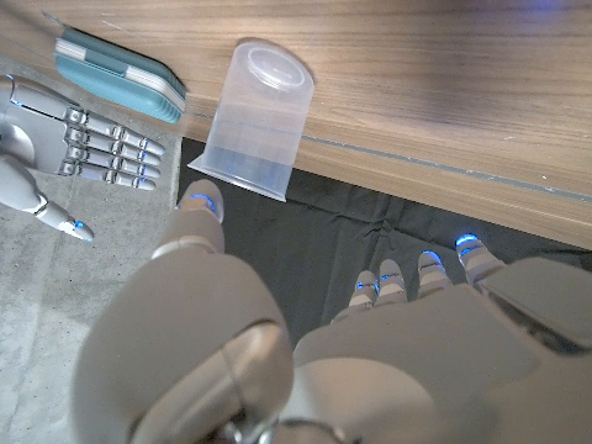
Input: Give the depth of the cup at (x=252, y=117) relative to the camera. Answer in centimetres. Roughly is fine.
Output: 21
Input: Tell me the distance from the viewpoint to pixel (x=188, y=20). Answer in centimetres. Roughly is fine.
Output: 21
Input: Looking at this photo, would you say pixel (x=318, y=17) is nearer to the camera than pixel (x=15, y=279)? True or false?
Output: True.
Input: For this image, determine the depth of pixel (x=100, y=267). Answer in centimetres. Roughly is fine.
Output: 86
Input: Is it the case that pixel (x=193, y=137) is closer to the camera than pixel (x=164, y=210)? True or false?
Output: True.
